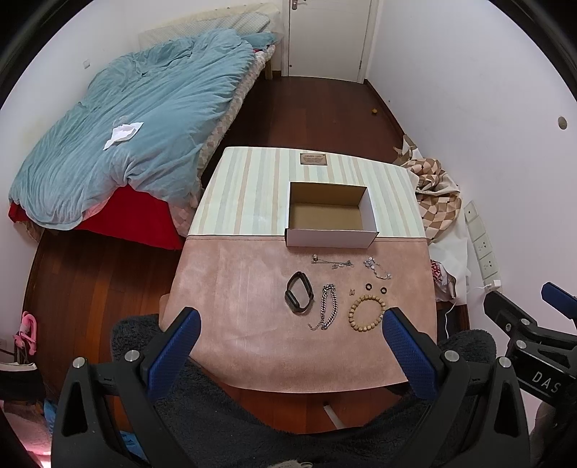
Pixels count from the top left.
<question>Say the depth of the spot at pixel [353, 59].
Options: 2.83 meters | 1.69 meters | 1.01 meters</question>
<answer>1.69 meters</answer>
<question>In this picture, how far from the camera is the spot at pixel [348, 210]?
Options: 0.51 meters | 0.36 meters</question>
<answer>0.51 meters</answer>
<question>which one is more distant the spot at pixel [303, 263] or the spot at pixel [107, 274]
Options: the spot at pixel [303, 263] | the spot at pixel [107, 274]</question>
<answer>the spot at pixel [107, 274]</answer>
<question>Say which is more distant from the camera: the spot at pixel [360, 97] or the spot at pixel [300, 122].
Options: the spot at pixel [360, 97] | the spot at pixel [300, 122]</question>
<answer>the spot at pixel [360, 97]</answer>
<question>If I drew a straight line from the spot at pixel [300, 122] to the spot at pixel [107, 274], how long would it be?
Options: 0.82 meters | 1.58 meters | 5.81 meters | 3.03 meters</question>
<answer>1.58 meters</answer>
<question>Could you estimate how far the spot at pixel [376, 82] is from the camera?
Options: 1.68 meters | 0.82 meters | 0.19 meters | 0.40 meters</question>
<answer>1.68 meters</answer>
